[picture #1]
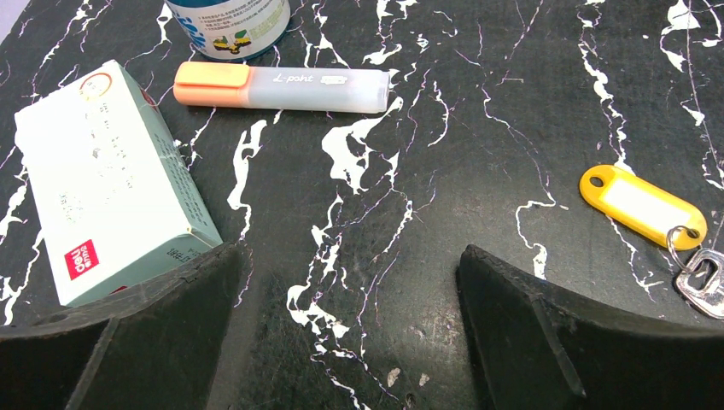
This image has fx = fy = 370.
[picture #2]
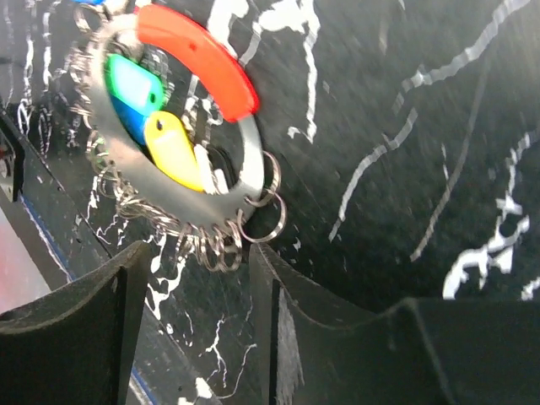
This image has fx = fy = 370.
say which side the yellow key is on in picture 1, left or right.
right
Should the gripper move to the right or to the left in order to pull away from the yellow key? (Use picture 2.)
right
